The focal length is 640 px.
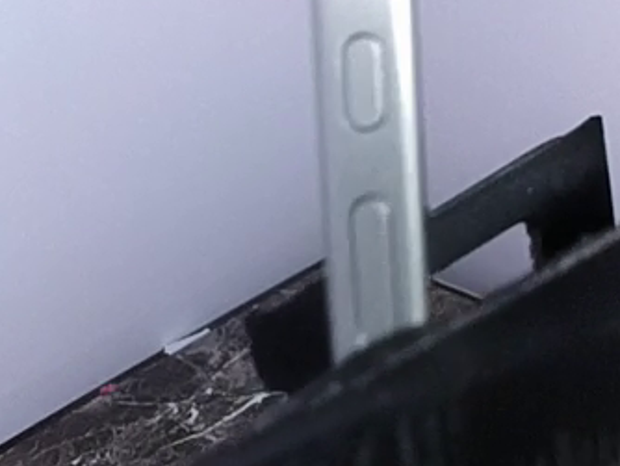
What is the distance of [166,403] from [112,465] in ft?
0.316

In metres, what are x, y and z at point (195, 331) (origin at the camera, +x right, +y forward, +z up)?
(-0.141, 0.772, -0.119)

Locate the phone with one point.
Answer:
[366, 125]

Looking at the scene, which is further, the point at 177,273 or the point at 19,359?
the point at 177,273

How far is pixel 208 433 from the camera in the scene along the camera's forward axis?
23.43 inches

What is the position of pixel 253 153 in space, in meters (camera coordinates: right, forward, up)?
(-0.069, 0.775, 0.097)

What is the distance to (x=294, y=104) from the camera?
802 mm

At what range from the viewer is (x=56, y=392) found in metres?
0.645

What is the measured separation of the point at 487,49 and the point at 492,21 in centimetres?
3.7

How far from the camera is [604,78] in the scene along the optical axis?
0.654 meters

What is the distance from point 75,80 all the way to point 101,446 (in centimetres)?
35.2

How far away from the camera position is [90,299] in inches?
25.67

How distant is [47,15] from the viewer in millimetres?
535

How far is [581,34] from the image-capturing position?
65.5cm

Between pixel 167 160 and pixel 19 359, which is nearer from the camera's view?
pixel 19 359

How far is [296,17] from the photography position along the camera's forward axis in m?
0.761

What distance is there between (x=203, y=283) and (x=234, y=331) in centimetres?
7.1
